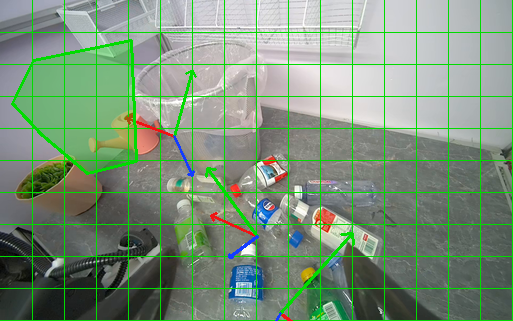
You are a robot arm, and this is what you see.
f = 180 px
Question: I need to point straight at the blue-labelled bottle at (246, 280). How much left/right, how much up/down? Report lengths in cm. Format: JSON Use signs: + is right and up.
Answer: {"right_cm": -2.1, "up_cm": -24.3}

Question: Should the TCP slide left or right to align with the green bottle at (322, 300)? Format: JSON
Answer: {"answer": "right"}

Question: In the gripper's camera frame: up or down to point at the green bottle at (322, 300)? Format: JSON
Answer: {"answer": "down"}

